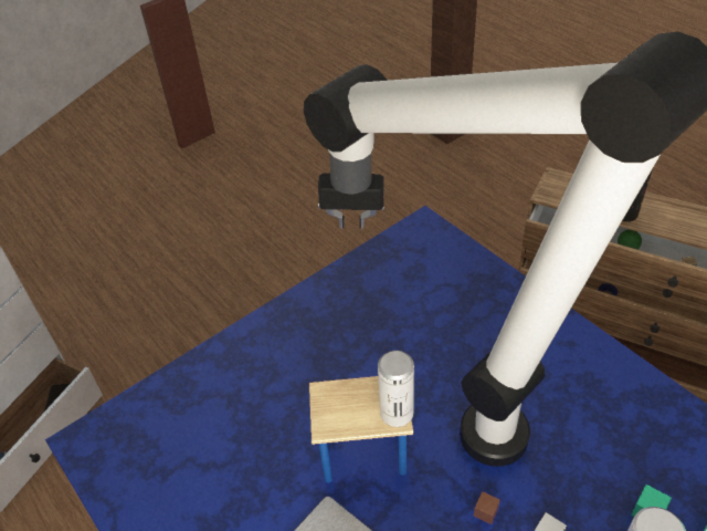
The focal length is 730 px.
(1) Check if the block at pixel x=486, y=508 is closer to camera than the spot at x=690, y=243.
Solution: Yes
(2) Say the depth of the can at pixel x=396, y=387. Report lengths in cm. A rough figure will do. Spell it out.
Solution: One hundred six centimetres
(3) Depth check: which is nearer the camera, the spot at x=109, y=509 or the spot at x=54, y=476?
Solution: The spot at x=109, y=509
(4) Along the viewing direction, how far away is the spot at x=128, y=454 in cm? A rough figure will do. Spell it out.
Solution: One hundred twenty-nine centimetres
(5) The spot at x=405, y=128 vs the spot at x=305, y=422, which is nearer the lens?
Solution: The spot at x=405, y=128
